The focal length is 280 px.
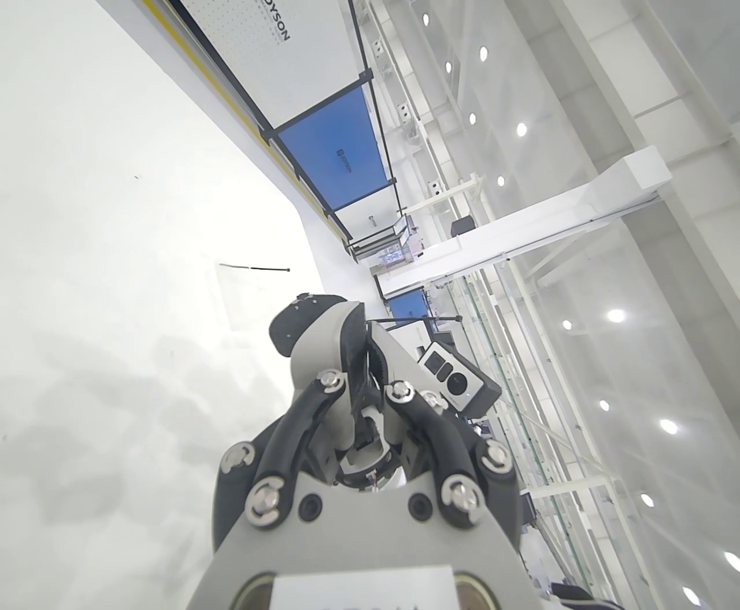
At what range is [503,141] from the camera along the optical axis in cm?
402.1

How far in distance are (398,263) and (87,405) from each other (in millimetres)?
3945

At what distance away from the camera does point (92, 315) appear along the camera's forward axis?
7.14 inches

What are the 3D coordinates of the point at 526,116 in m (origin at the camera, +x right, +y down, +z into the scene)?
(2.219, -2.770, 3.481)

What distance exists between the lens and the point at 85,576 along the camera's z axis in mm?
128

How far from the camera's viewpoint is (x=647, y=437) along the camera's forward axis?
3.205 metres

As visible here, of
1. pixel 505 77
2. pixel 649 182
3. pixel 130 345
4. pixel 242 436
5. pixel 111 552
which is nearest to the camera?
pixel 111 552

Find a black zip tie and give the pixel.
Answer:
(416, 319)

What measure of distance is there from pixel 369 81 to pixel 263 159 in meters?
0.918

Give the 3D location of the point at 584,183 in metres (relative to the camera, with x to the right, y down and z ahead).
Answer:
(2.622, -1.626, 3.039)

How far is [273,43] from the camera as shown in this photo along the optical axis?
1.455 m

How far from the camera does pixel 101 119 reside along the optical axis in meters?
0.229

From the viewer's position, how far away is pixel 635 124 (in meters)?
2.270

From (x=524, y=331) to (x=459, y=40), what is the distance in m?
4.893

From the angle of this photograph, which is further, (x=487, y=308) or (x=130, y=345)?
(x=487, y=308)

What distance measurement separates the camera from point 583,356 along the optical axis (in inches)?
154.10

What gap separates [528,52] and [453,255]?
2.649 m

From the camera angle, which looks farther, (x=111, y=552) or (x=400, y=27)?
(x=400, y=27)
